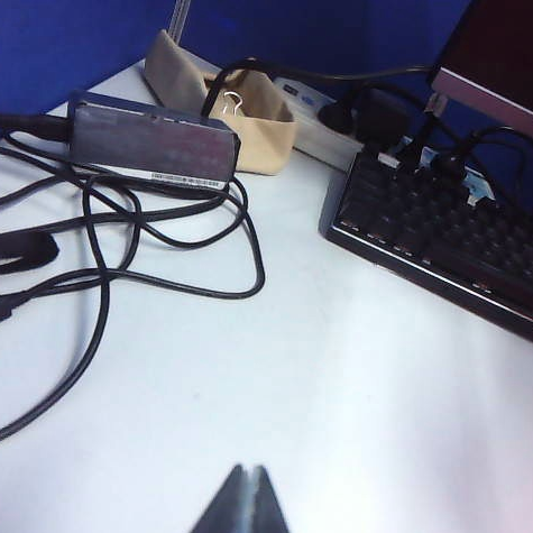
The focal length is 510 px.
**left/right distance from the fingertips to the power brick located at x=149, y=145
Give it in inches. No need to be exact. Digits only. Count left as positive.**
4

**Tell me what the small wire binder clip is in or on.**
The binder clip is on the tan, open-topped container.

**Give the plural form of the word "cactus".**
Cacti or cactuses

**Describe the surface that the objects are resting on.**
They are resting on a smooth white tabletop.

**What lateral offset do the fingertips have to make up to be aligned with the black keyboard located at x=492, y=253 (inches)? No need to be exact. Digits only. Count left as positive.**
-7

**How far ahead of your fingertips is the black keyboard located at x=492, y=253, counting only the way the gripper faces (inches)? No need to be exact. Digits only.**
13

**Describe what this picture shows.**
A gripper points at a white desk holding a power adapter with tangled black cables, a tan container, a power strip and a black keyboard, with a blue backdrop behind.

